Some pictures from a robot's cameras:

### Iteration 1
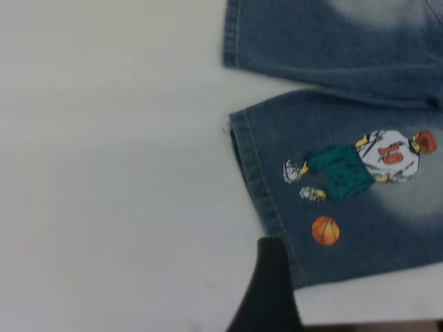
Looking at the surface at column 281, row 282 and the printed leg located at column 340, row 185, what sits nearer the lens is the surface at column 281, row 282.

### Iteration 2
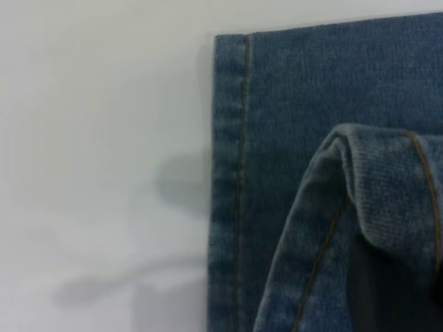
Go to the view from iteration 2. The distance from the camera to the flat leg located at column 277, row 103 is 18.5cm.
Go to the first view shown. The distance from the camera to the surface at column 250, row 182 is 41.8cm.
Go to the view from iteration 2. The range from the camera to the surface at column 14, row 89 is 19.3cm.
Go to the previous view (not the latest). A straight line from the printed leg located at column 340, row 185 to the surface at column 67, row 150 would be 27.3cm long.
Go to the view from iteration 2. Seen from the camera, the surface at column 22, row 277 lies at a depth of 17.7cm.
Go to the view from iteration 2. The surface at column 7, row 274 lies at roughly 17.7cm from the camera.
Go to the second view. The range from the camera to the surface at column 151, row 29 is 20.2cm.
